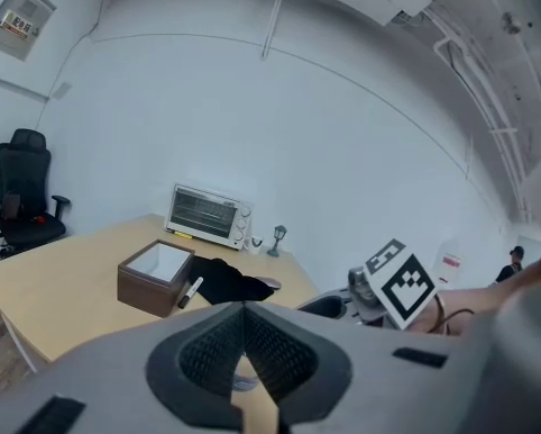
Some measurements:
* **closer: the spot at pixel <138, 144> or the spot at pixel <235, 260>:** The spot at pixel <235, 260>
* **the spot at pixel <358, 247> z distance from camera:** 125.0cm
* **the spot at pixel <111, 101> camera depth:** 76.4cm
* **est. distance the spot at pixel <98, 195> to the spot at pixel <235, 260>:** 115.6cm
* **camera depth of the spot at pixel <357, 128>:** 113.3cm
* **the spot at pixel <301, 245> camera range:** 116.0cm
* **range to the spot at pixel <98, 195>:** 85.3cm
